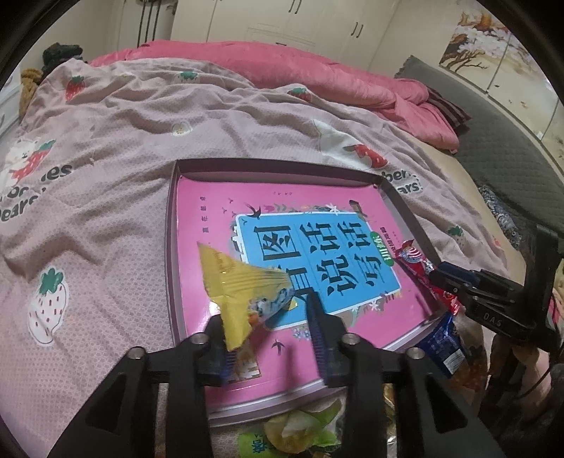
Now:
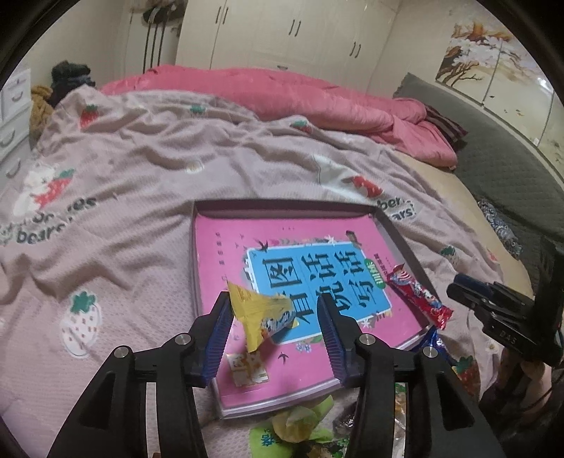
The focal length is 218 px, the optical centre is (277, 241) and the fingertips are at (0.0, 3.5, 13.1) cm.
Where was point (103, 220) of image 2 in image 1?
[76, 186]
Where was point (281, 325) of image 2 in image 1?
[276, 306]
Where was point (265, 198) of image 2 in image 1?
[259, 158]
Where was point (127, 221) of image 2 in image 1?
[101, 187]
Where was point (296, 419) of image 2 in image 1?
[296, 429]
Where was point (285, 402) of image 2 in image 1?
[281, 403]
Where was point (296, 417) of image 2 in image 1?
[296, 426]
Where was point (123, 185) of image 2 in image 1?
[101, 149]
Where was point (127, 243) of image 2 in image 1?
[99, 211]
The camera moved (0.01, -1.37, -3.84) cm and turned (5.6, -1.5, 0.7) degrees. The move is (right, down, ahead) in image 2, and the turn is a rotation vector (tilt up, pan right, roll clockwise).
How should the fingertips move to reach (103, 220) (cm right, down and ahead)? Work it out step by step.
Match in image 1: (76, 186)
Lens distortion: too large to triangulate
Depth ≈ 19.9 cm
Right of the camera ≈ -20.9 cm
Down from the camera ≈ -2.6 cm
From the fingertips = (right, down, depth) − fingertips = (-20.9, -2.6, 19.9) − (0.0, 3.5, 13.1) = (-20.9, -6.1, 6.8) cm
Between the fingers? no
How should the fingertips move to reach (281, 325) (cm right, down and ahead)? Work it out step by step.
Match in image 1: (276, 306)
Lens distortion: small
Corrected for the turn = (276, 306) rotated by (-5.6, 1.5, -0.7) degrees = (283, 330)
Shift in y = 330 − 325 = 5 px, too small to triangulate
Depth ≈ 17.6 cm
Right of the camera ≈ 0.3 cm
Down from the camera ≈ 7.1 cm
From the fingertips = (right, down, depth) − fingertips = (0.3, 7.1, 17.6) − (0.0, 3.5, 13.1) = (0.3, 3.6, 4.5) cm
Between the fingers? no
